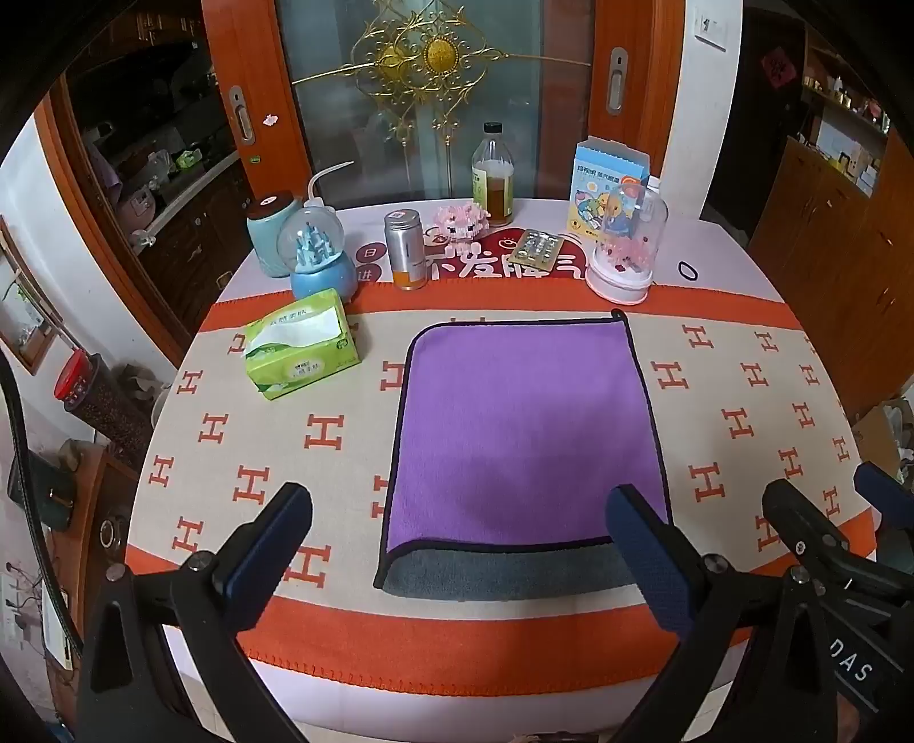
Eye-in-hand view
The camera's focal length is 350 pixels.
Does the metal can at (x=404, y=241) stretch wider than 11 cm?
no
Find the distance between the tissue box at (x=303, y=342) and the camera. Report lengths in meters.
0.375 m
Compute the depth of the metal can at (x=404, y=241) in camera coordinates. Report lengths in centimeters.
44.4 cm
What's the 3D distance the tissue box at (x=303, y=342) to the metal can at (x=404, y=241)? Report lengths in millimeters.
193 mm
